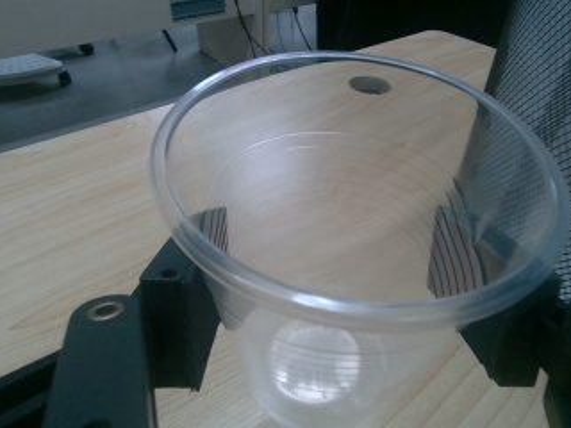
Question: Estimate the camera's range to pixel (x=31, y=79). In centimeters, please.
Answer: 159 cm

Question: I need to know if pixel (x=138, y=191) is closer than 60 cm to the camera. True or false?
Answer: true

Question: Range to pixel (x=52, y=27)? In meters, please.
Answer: 1.18 m

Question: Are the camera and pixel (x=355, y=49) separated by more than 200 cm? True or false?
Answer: false

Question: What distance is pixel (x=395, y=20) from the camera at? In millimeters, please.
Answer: 1317 mm

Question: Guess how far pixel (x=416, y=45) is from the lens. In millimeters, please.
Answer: 559 mm

